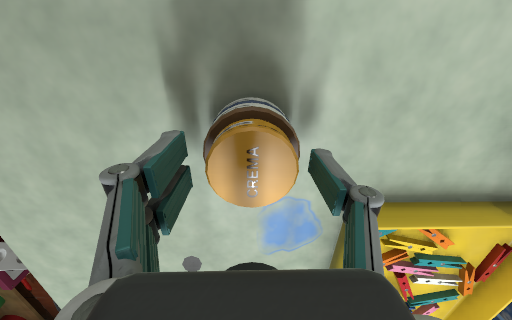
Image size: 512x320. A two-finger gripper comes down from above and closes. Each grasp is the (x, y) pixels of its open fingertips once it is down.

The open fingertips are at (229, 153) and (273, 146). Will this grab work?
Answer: No

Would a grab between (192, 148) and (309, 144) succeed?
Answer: Yes

